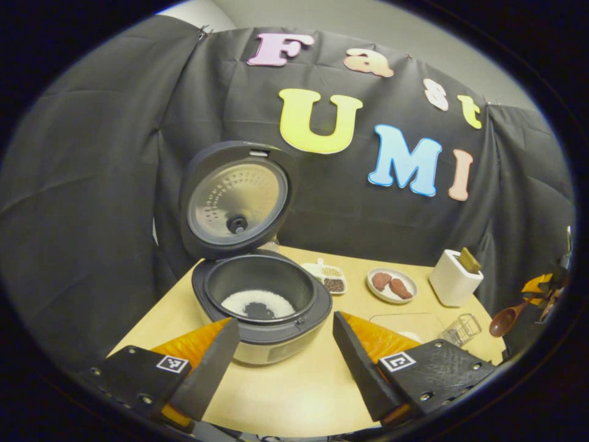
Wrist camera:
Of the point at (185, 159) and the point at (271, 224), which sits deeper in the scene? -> the point at (185, 159)
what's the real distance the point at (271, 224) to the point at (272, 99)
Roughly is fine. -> 64 cm
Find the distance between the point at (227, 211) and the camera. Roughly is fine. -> 39 cm
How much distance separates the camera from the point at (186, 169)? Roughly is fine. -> 29 cm
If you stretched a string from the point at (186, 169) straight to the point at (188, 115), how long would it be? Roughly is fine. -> 67 cm
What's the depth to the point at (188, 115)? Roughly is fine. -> 68 cm
